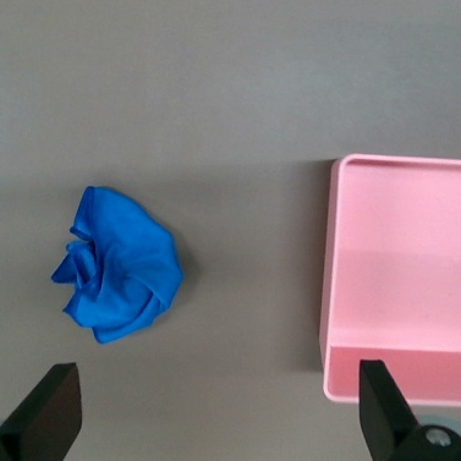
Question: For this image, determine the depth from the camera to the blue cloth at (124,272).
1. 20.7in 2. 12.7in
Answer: 1.

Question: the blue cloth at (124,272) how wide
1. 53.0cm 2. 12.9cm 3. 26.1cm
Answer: 2.

